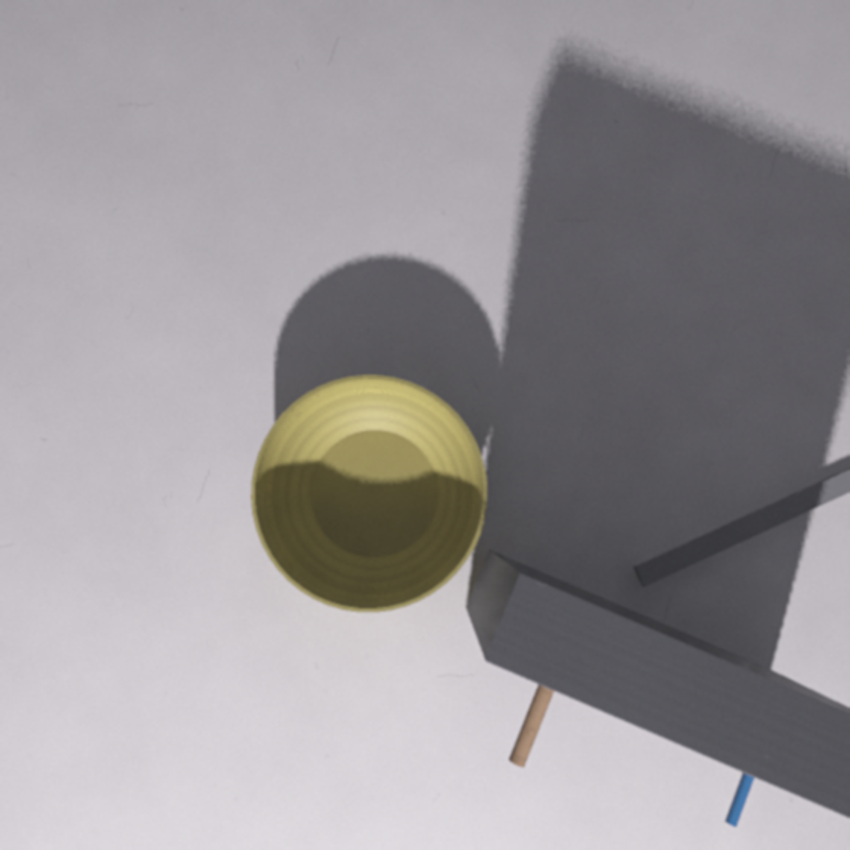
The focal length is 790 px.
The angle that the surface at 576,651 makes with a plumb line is 90 deg.
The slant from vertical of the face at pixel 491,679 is 90 deg.
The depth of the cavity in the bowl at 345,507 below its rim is 3.7 cm.
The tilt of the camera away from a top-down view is 6 deg.
